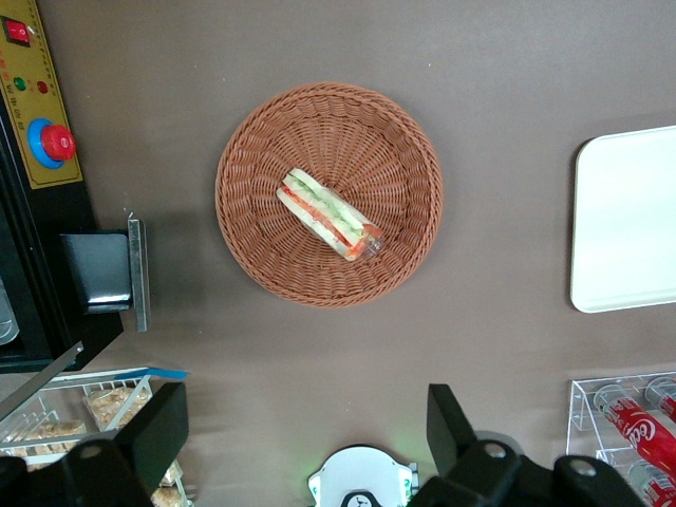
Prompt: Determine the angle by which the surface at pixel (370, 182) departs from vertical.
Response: 86 deg

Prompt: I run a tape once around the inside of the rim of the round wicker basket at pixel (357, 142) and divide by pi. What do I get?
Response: 27.4 centimetres

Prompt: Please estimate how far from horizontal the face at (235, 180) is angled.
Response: 59 deg

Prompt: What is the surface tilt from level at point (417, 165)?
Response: 61 deg

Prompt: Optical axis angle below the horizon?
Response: 71 deg

